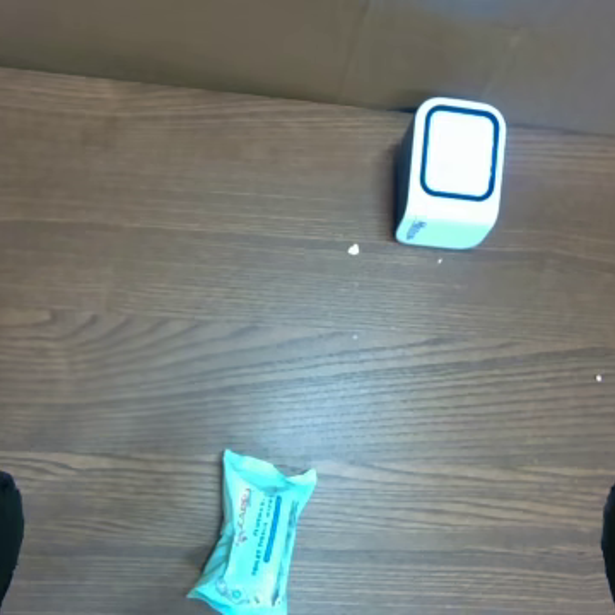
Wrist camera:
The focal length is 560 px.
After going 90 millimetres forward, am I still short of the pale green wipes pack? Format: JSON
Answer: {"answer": true}
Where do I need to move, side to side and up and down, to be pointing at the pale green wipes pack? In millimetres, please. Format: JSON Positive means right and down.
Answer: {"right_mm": -48, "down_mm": 300}
